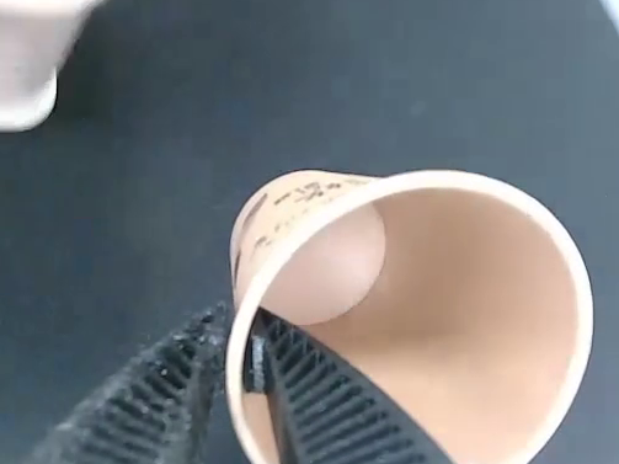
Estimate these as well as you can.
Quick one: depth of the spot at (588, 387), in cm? Depth: 40.1 cm.
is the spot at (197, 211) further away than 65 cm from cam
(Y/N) N
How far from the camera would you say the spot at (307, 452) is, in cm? The depth is 9.0 cm.
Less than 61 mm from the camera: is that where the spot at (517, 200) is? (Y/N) N
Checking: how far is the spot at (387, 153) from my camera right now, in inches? Somewhere near 12.4 in.
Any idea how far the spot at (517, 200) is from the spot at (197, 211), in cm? About 17.1 cm apart.
